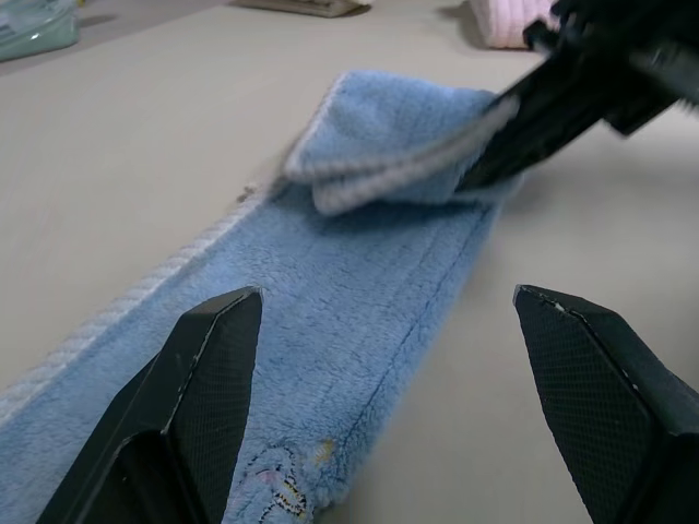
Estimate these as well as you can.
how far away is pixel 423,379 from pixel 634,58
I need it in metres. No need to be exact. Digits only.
0.15
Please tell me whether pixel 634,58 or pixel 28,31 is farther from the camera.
pixel 28,31
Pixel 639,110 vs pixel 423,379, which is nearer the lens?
pixel 423,379
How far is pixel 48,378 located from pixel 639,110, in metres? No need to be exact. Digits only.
0.26
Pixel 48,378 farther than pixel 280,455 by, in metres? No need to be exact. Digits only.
0.02
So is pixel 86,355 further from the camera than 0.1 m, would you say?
yes
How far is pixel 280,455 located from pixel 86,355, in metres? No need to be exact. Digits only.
0.09
